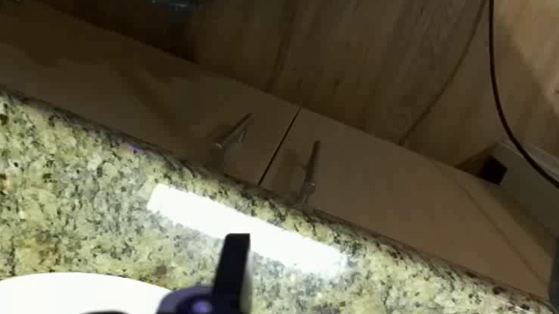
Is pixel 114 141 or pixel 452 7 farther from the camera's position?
pixel 452 7

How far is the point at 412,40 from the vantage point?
1279 millimetres

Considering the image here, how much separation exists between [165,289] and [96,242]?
6.5cm

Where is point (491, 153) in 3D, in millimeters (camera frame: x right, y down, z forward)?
(508, -7, 1308)

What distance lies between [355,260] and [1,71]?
322 millimetres

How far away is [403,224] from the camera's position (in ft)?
1.668

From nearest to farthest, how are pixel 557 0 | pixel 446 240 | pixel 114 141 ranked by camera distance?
pixel 114 141, pixel 446 240, pixel 557 0

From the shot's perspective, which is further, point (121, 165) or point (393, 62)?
point (393, 62)

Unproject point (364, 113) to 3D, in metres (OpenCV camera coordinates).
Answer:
(0.206, -0.105, 1.332)

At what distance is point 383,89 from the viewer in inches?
51.70

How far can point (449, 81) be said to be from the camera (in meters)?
1.293

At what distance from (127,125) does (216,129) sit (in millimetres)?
156

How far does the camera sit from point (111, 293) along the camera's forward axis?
442mm

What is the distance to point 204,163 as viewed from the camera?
432 millimetres

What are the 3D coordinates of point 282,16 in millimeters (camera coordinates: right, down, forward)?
(8, -323, 1301)

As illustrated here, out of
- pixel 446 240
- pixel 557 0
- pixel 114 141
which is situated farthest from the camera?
pixel 557 0

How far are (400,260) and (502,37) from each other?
1.016m

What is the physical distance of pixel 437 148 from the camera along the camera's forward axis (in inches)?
52.52

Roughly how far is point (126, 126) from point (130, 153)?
4.3 centimetres

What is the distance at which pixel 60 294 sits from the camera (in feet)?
1.468

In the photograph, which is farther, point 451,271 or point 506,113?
point 506,113

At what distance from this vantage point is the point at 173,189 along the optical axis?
0.413m

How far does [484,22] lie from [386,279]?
1.003 metres
